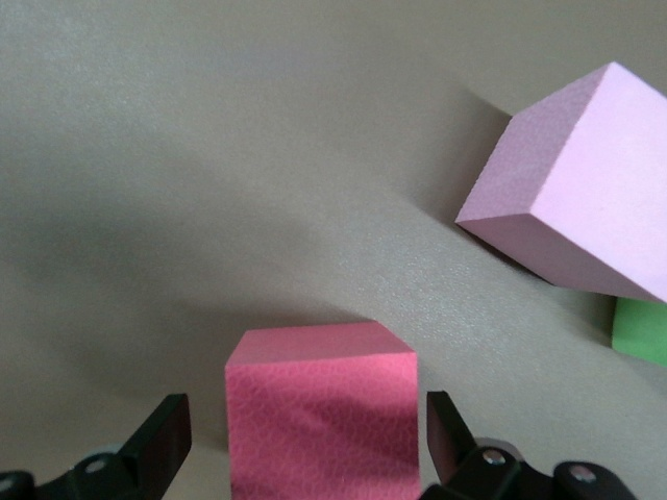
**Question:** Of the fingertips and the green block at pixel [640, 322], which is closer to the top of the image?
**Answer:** The green block at pixel [640, 322] is closer to the top edge than the fingertips.

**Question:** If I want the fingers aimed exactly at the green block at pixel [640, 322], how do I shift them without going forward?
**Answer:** Correction is 5.9 inches right and 1.0 inches up.

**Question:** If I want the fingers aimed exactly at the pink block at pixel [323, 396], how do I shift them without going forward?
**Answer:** Correction is 0.3 inches right and 0.8 inches up.

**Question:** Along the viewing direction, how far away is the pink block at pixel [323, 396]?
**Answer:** Approximately 4.9 inches.

